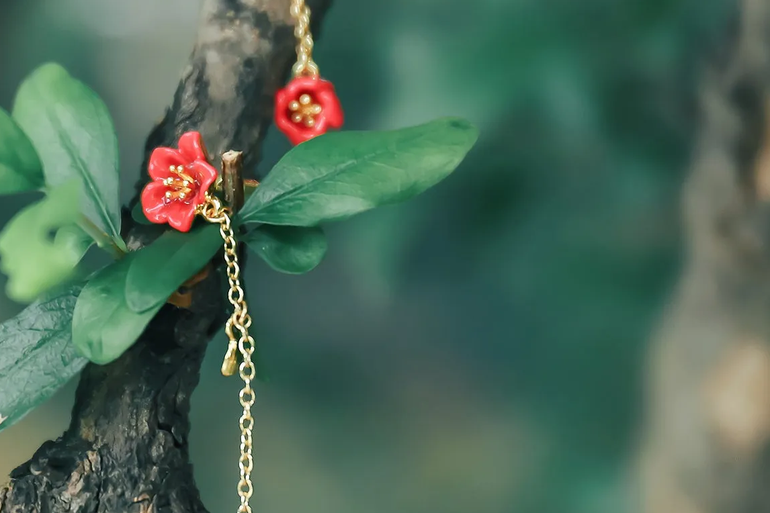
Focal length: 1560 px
The straight-line distance between the gold chain @ (245,368) and the dangling chain tassel @ (181,212) is two centimetres.
The dangling chain tassel @ (181,212) has a depth from the camera of sixteen centimetres.
The distance between the lens and the gold chain @ (245,368) is sixteen centimetres.
In this image, the depth of the green leaf @ (357,172) is roughly sixteen centimetres.
Of the surface at (92,342) and the surface at (705,278), the more distant from the viewpoint is the surface at (705,278).
